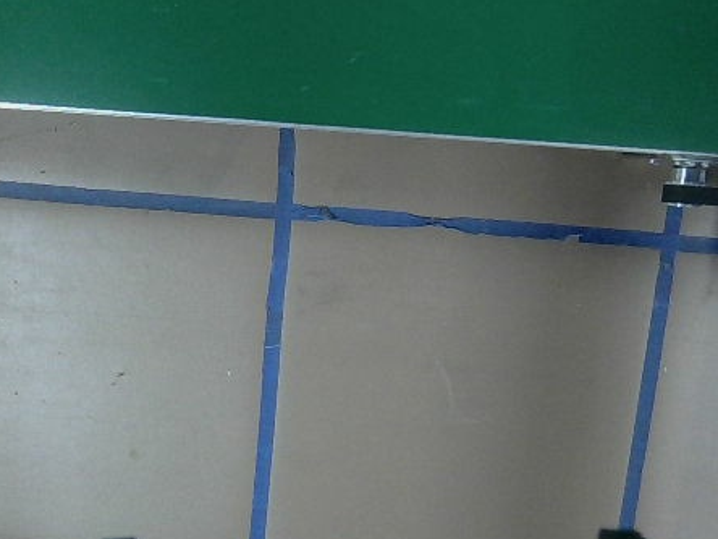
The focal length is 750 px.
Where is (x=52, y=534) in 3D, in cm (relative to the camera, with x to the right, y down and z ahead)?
(-19.8, 17.2, 47.3)

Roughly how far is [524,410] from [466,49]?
0.753ft

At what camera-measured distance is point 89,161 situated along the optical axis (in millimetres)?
445

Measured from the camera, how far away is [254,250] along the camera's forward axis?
459 millimetres

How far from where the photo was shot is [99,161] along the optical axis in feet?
1.460

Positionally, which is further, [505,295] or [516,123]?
[505,295]

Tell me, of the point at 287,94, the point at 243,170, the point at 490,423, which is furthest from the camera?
the point at 490,423

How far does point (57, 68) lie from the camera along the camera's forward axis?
369mm

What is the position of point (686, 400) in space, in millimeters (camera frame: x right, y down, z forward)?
(207, 83, 491)

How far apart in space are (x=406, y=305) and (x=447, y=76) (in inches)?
5.83

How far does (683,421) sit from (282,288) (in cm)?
26.9

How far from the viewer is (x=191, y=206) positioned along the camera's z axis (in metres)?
0.452

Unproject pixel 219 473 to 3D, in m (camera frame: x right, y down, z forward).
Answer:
(-0.089, 0.131, 0.475)

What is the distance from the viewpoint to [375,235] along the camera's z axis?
0.463 m

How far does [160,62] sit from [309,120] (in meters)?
0.080

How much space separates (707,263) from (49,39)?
40.1 cm

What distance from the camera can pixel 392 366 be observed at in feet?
1.556

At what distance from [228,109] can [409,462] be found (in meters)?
0.250

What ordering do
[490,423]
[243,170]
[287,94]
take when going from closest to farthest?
[287,94], [243,170], [490,423]

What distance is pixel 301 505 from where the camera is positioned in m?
0.482

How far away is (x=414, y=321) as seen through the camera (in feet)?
1.547

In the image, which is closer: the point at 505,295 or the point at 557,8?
the point at 557,8
